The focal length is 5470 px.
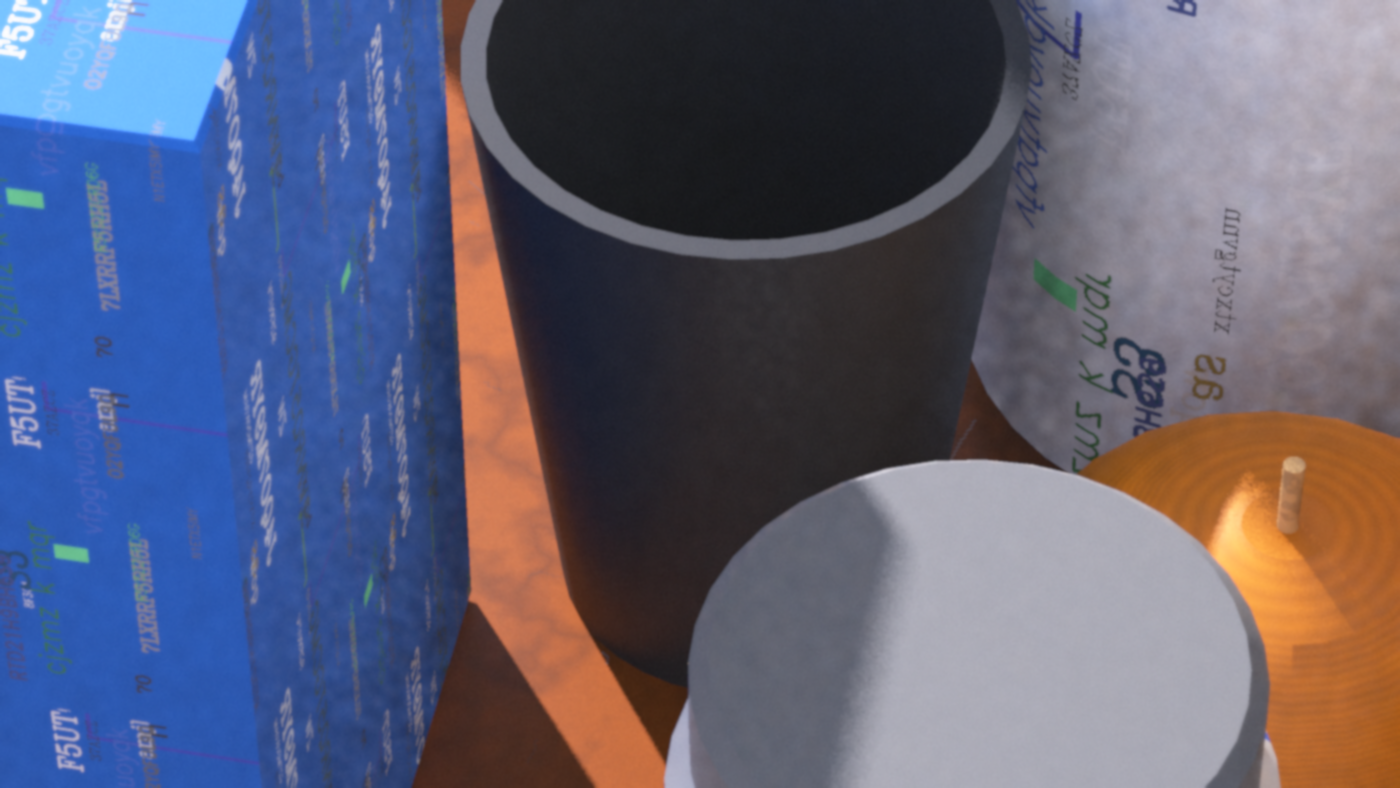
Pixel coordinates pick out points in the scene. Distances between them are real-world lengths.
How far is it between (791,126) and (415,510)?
73 mm

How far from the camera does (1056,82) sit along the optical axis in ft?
2.197

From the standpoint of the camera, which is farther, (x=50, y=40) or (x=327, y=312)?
(x=327, y=312)

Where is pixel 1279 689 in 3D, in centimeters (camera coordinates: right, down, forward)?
(6.5, 3.3, 61.4)

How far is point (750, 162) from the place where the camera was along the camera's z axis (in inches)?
27.42

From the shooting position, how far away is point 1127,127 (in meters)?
0.665

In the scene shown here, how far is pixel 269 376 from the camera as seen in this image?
1.873ft

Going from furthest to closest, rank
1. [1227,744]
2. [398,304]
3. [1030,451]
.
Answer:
[1030,451] → [398,304] → [1227,744]

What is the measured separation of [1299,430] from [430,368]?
10.4 centimetres

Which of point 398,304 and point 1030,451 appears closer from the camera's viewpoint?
point 398,304

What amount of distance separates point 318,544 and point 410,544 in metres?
0.054

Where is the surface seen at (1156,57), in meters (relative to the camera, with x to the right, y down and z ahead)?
(0.055, -0.040, 0.654)

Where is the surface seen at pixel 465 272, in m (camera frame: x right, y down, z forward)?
(-0.032, -0.017, 0.748)

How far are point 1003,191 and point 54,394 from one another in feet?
0.459

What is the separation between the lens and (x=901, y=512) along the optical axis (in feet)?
1.823

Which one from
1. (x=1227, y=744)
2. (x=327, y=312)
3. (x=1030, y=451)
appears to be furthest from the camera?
(x=1030, y=451)

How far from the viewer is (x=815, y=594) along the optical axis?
21.57 inches

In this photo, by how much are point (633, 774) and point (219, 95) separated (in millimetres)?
178

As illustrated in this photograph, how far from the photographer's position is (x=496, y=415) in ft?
2.395

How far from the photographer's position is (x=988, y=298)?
2.339 ft

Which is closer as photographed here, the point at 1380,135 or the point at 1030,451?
the point at 1380,135

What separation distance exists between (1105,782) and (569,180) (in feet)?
0.574

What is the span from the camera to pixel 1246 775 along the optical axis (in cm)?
53.5
